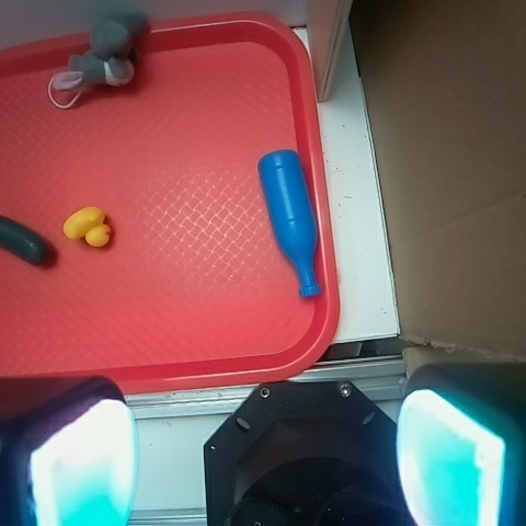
What would you say the width of the blue bottle at (289, 214) is in cm?
Answer:
3
Where along the depth axis is the yellow duck at (88, 227), counting from the camera in cm?
Answer:
29
how far is it the pale worktop at (361, 275) to the yellow duck at (88, 227)
Measure in cm.
Answer:
23
